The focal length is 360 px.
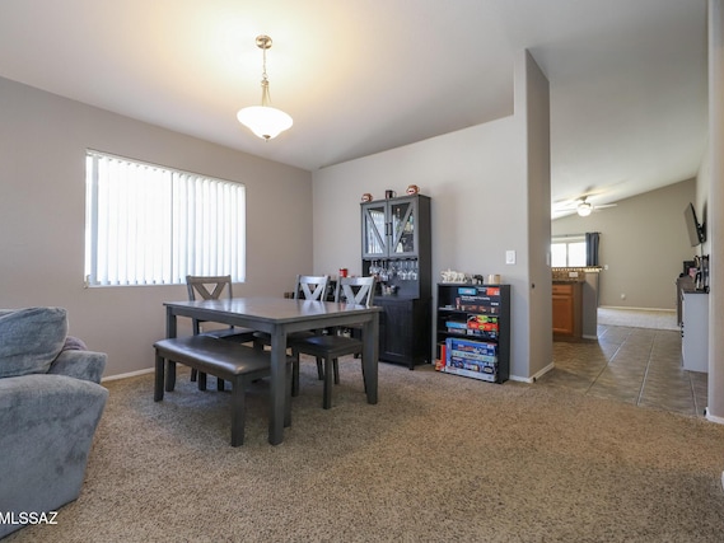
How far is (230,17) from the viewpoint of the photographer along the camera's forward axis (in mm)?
2441

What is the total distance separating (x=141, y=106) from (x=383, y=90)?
2.33 m

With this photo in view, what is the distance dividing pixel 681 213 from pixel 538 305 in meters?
8.57

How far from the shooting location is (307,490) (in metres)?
1.64

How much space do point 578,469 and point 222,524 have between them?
1.70 metres

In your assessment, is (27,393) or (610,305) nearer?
(27,393)

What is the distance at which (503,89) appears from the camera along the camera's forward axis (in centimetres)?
369

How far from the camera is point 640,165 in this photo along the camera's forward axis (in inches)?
279

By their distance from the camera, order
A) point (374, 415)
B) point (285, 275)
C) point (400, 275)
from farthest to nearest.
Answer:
point (285, 275), point (400, 275), point (374, 415)

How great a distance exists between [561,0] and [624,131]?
3564 mm

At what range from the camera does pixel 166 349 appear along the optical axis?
254 cm

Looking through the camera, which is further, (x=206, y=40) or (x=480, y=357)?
(x=480, y=357)

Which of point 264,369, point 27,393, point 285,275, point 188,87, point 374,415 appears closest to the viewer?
point 27,393

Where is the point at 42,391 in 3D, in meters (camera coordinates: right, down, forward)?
(-1.25, 0.47, 1.38)

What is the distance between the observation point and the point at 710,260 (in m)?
2.48

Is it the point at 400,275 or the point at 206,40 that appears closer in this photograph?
the point at 206,40

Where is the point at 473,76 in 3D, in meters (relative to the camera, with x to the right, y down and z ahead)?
(1.05, -1.84, 3.44)

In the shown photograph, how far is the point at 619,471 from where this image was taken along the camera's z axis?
1842 millimetres

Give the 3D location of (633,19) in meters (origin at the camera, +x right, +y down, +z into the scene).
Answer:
(2.08, -1.94, 2.83)

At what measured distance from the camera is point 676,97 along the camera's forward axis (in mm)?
4387

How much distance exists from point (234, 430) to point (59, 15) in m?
2.89

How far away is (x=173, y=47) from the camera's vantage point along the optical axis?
106 inches

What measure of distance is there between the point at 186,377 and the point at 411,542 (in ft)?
9.21
